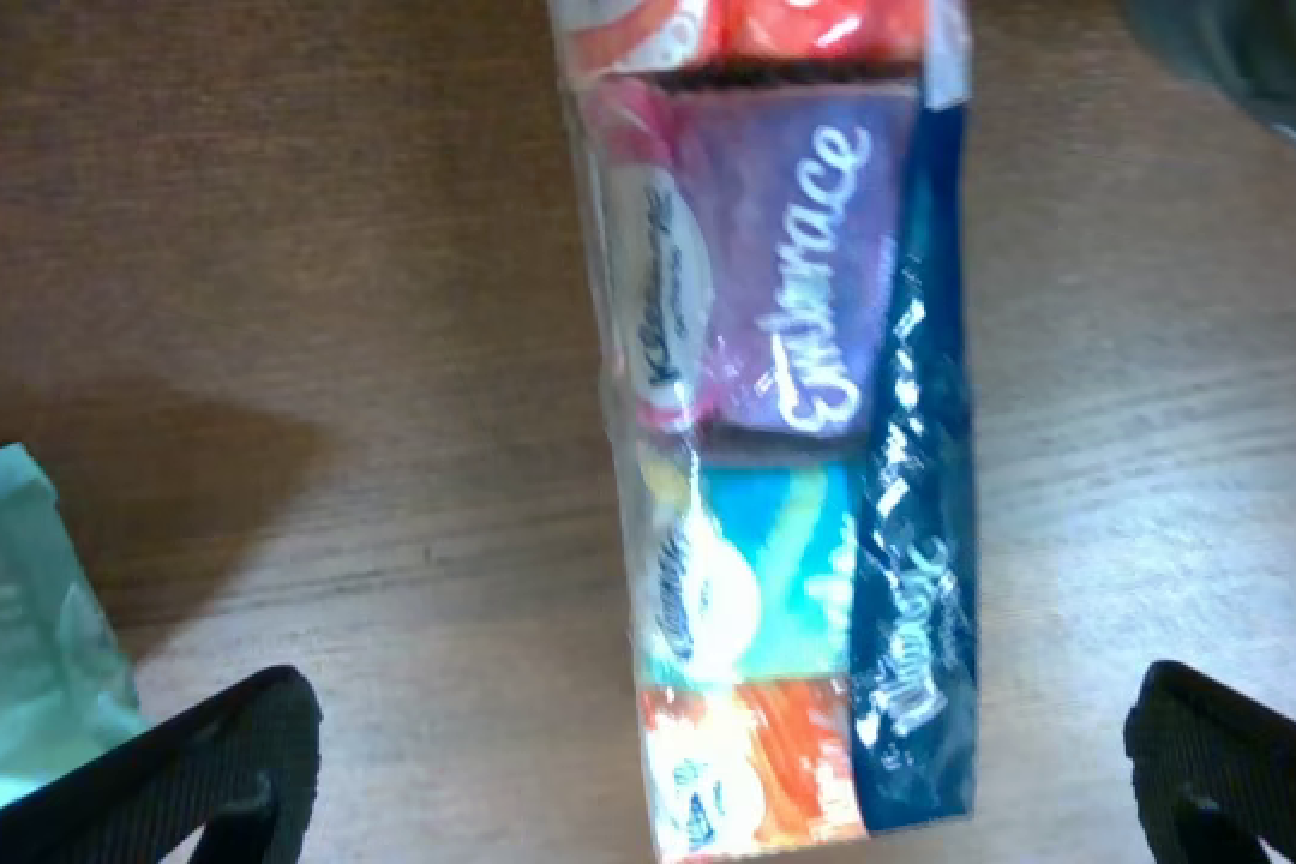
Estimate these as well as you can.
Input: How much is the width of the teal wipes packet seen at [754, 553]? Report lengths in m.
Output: 0.035
